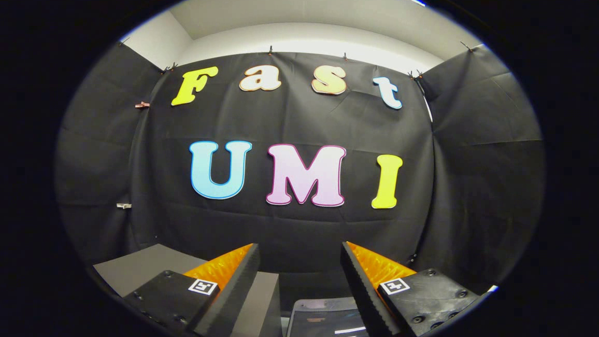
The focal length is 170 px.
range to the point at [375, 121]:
850 mm.
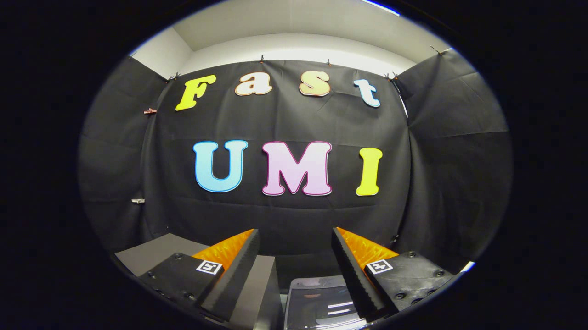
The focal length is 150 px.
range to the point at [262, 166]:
767 mm.
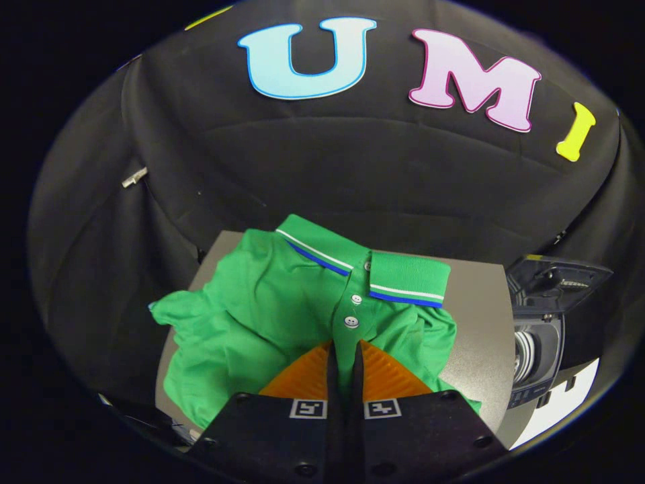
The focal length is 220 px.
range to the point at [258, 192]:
774 mm.
